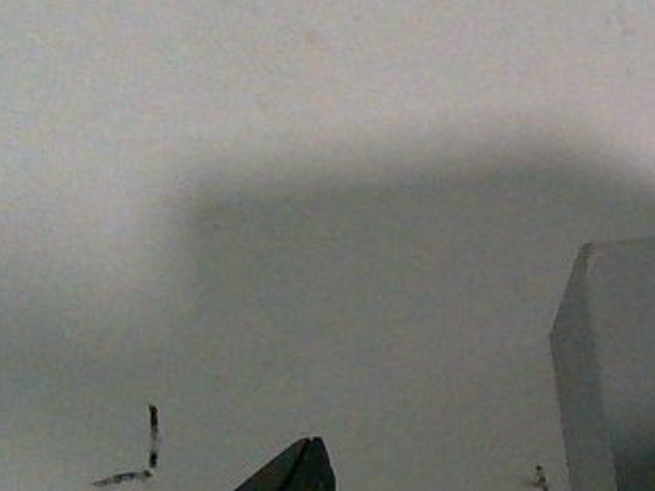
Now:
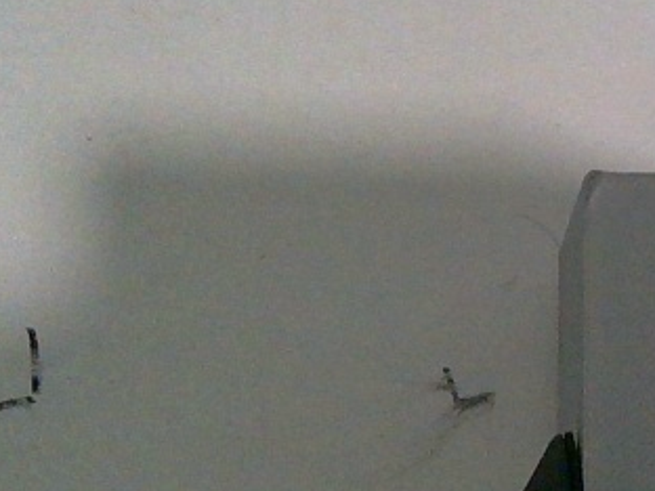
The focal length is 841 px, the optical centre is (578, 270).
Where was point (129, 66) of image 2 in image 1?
[260, 159]
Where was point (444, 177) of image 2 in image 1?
[544, 279]
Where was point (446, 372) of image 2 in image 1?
[538, 470]
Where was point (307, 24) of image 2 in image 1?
[425, 129]
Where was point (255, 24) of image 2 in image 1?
[377, 126]
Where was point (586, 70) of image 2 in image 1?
out of view
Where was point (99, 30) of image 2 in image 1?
[235, 125]
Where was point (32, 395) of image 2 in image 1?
[150, 465]
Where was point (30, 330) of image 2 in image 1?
[153, 402]
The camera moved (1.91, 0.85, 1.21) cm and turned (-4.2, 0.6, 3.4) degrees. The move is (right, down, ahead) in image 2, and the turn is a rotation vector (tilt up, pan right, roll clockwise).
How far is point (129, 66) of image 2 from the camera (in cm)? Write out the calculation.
Same point in image 1: (260, 159)
Lens distortion: small
Corrected for the turn = (260, 159) rotated by (4.2, -0.6, -3.4) degrees = (238, 115)
Shift in x = 238 − 129 = 109 px
Pixels from centre = 238 − 578 = -340 px
Depth = (focal length × move right − pixels from centre × move ahead) / shift = (841 × 1.91 − (-340) × 1.21) / 109 = (1606.31 − (-411.4)) / 109 = 2017.71 / 109 = 18.5 cm
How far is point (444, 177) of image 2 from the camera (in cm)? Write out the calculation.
Same point in image 1: (544, 279)
Lens distortion: small
Corrected for the turn = (544, 279) rotated by (4.2, -0.6, -3.4) degrees = (534, 220)
Shift in x = 534 − 444 = 90 px
Pixels from centre = 534 − 578 = -44 px
Depth = (focal length × move right − pixels from centre × move ahead) / shift = (841 × 1.91 − (-44) × 1.21) / 90 = (1606.31 − (-53.24)) / 90 = 1659.55 / 90 = 18.4 cm
